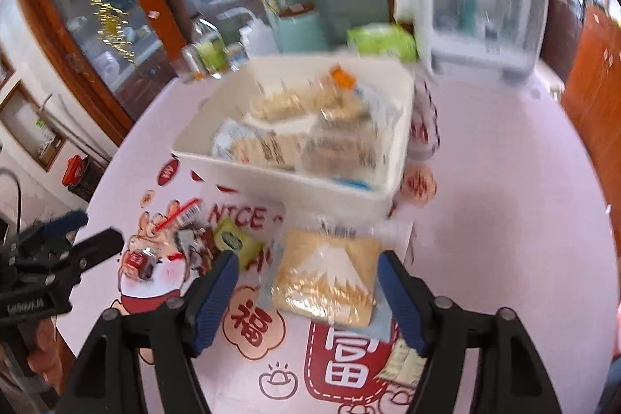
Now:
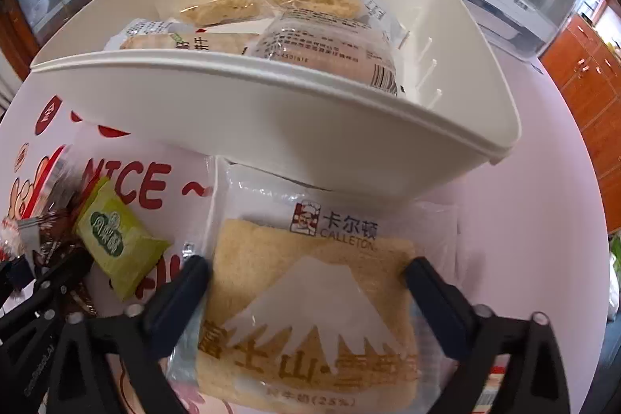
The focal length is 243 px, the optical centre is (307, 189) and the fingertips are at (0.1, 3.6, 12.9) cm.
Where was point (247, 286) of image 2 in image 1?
[299, 257]
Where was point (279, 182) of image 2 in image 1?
[315, 214]
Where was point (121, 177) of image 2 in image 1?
[238, 214]
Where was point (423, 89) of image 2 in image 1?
[400, 154]
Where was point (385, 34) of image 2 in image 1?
[375, 125]
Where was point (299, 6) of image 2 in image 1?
[325, 113]
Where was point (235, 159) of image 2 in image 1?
[295, 204]
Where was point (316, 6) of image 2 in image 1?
[335, 114]
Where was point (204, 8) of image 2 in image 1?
[271, 113]
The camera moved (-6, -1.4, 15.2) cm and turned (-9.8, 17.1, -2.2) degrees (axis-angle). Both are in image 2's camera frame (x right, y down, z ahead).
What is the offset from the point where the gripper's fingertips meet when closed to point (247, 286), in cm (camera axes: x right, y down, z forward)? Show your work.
Match in image 1: (299, 257)
Lens distortion: small
Without the rotation = (299, 257) rotated by (9.8, -17.1, 2.2) degrees = (223, 214)
Shift in y = 214 - 286 = -72 px
Pixels from centre = 214 - 189 = 25 px
Depth = (focal length * move down - pixels from centre * move ahead) / shift = (243 * (-1.4) - 25 * 15.2) / (-72) = (-340.2 - 380) / (-72) = -720.2 / (-72) = 10.0 cm
Right of the camera: about -2.7 cm
Down from the camera: about 4.3 cm
Offset = (right, down, depth) - fingertips = (-2.7, 4.3, 10.0) - (0.1, 3.6, 12.9) = (-2.8, 0.7, -2.9) cm
Would the fingertips close on that exact spot? maybe
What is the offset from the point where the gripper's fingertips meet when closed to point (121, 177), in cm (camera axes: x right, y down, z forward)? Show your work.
Match in image 1: (238, 214)
Lens distortion: too large to triangulate
Depth by eye: about 13.4 cm
Right of the camera: about -13.1 cm
Down from the camera: about -0.8 cm
Offset = (right, down, depth) - fingertips = (-13.1, -0.8, 13.4) - (0.1, 3.6, 12.9) = (-13.2, -4.4, 0.5) cm
Would the fingertips close on that exact spot? no
